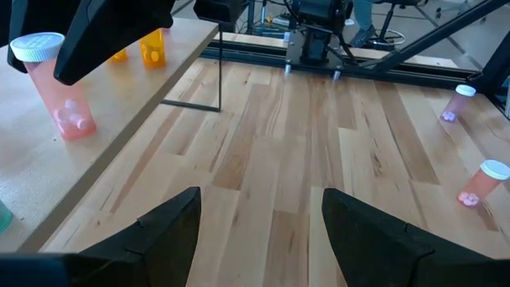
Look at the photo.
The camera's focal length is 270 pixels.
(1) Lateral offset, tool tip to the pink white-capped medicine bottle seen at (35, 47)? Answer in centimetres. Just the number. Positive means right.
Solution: -12.3
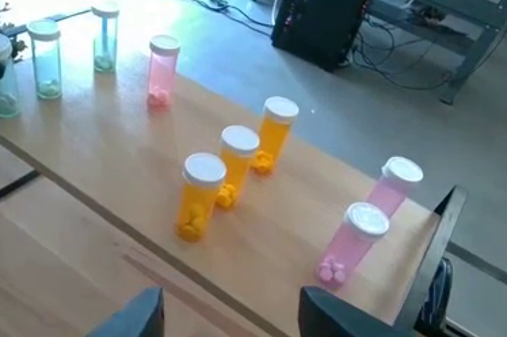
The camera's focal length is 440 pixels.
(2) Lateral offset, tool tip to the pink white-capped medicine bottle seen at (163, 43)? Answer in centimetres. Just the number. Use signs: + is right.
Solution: -3.9
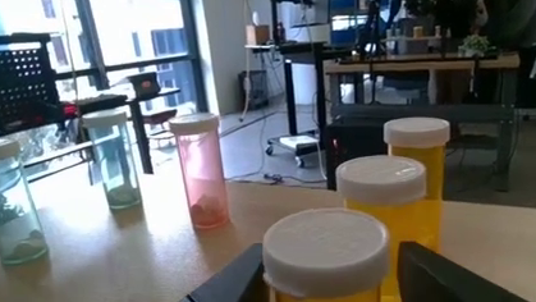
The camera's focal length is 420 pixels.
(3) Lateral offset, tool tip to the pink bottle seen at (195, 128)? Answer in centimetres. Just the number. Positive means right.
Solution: -6.6
